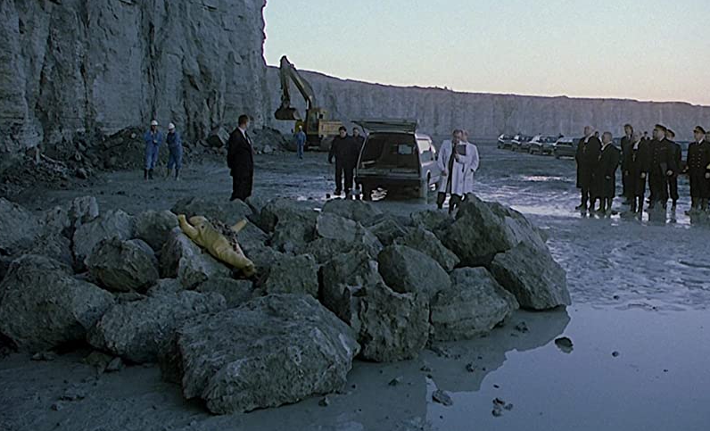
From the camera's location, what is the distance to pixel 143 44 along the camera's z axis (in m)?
28.0

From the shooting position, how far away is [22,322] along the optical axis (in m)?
5.35

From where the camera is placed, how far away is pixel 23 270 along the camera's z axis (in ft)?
18.3

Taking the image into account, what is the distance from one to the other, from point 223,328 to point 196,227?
2228 millimetres

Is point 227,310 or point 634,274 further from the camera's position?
point 634,274

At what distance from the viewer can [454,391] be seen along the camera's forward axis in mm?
4913

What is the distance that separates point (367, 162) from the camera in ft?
56.5

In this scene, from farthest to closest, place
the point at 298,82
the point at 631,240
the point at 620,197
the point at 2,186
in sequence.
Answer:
the point at 298,82
the point at 620,197
the point at 2,186
the point at 631,240

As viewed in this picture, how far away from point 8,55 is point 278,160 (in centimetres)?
1641

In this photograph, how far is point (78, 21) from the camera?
21613mm

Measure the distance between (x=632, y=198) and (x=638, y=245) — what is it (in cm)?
474

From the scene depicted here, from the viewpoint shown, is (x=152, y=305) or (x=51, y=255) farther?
(x=51, y=255)

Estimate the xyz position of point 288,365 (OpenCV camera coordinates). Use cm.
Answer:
(-42, 94, 450)

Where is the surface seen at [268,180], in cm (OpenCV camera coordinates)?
(-262, -106, 2175)

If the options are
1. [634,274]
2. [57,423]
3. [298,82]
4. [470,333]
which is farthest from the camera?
[298,82]

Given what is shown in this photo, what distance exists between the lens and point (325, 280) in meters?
6.03

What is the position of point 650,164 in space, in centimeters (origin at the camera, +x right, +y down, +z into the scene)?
(617, -106, 1478)

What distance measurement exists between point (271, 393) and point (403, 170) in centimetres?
1177

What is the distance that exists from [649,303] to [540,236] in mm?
2407

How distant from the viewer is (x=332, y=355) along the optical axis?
186 inches

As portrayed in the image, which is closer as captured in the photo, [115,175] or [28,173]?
[28,173]

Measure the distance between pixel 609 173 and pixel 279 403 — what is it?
11808 mm

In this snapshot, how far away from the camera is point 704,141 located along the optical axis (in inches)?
602
